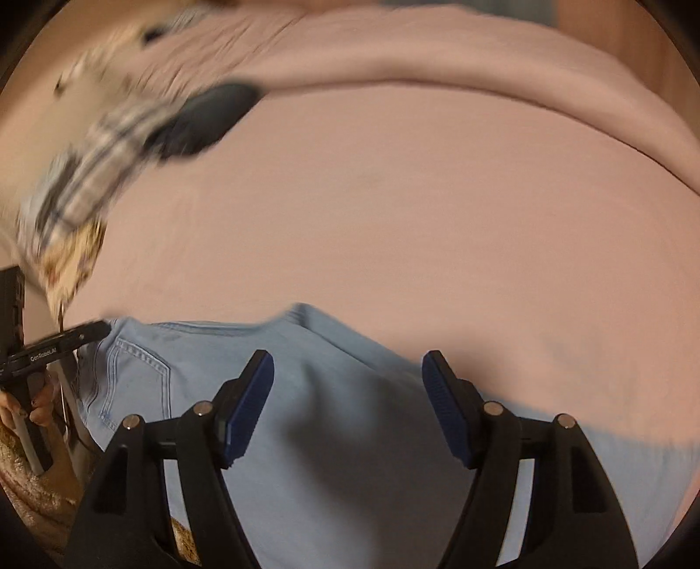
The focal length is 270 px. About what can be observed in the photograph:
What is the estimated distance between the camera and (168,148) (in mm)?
397

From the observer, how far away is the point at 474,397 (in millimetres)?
79

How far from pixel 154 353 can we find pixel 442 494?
0.829 feet

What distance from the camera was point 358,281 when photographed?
0.644ft

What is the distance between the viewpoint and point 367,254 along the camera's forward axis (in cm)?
20.6

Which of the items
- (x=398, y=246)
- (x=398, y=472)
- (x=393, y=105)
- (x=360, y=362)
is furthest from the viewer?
(x=393, y=105)

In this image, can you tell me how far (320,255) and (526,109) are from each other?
38.1 cm

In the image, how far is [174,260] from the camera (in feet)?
0.84

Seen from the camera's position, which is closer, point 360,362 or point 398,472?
point 398,472

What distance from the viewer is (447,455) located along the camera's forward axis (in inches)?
4.96

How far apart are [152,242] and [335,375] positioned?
31.4cm

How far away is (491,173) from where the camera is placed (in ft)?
0.73

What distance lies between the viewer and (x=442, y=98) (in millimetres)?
314

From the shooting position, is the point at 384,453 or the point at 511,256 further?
the point at 511,256

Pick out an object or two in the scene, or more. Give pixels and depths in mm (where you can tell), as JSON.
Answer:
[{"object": "fluffy rug", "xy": [31, 482]}, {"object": "plain denim panel", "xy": [333, 438], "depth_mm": 145}]

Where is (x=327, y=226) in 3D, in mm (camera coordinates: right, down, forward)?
(-22, -51, 229)

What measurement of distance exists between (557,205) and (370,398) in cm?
23.3

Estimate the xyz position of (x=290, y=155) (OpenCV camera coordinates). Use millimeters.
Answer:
(-78, -163, 302)
